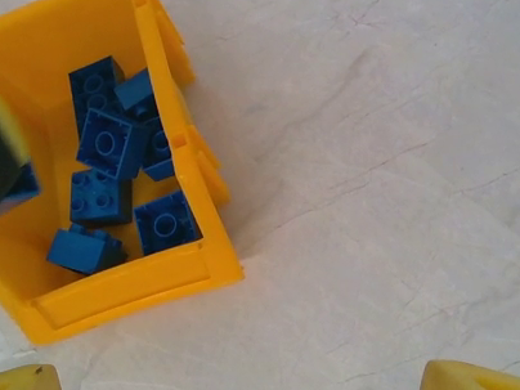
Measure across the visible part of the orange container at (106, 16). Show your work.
Physical span ≈ 18.0 cm
Edge pixels: (26, 5), (128, 311)
Span in pixels = √((128 - 26)² + (311 - 5)²) = 323 px
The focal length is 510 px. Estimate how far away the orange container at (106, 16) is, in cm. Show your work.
Distance from the camera = focal length · physical span / span in pixels = 510 · 18.0 / 323 = 28.4 cm
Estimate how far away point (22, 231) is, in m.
0.28
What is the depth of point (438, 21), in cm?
29.9
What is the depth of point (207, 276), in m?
0.25
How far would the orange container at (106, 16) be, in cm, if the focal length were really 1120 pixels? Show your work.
Distance from the camera = focal length · physical span / span in pixels = 1120 · 18.0 / 323 = 62.4 cm
